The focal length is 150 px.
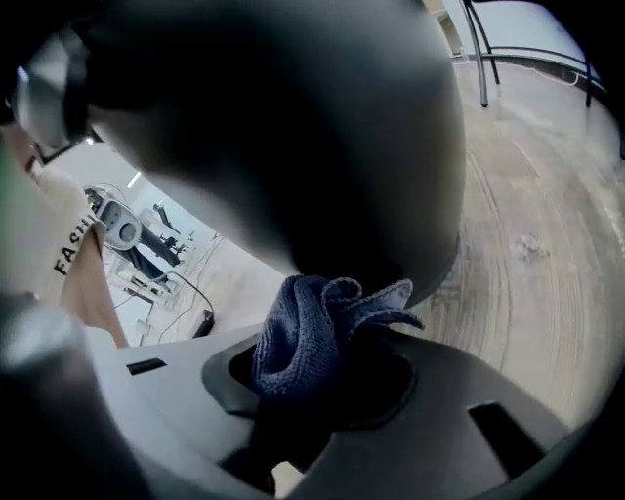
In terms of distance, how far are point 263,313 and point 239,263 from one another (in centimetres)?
22.8

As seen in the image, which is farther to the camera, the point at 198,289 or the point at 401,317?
the point at 198,289

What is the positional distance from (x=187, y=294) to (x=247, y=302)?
2.198 feet

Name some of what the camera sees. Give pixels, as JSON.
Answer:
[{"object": "cloth", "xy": [299, 336]}, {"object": "outer wall", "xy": [292, 146]}]

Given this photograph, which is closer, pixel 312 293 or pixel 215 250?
pixel 312 293

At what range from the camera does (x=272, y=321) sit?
0.240 ft

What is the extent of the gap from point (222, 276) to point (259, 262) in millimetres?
213

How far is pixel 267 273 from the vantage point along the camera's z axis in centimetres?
30.2

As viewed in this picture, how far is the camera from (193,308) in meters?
0.49

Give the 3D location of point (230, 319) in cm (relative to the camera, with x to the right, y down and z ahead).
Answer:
(-18.2, 16.5, 29.3)

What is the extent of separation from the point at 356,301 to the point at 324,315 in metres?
0.03

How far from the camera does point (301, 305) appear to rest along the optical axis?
0.07 meters

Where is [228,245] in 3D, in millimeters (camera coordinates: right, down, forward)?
(-360, -8, 592)

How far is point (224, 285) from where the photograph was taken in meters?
0.41

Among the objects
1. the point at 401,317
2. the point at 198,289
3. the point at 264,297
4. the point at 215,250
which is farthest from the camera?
the point at 215,250

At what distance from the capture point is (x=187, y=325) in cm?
44.6

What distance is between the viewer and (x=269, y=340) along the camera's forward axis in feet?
0.21

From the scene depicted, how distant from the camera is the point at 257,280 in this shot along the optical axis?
31.0cm
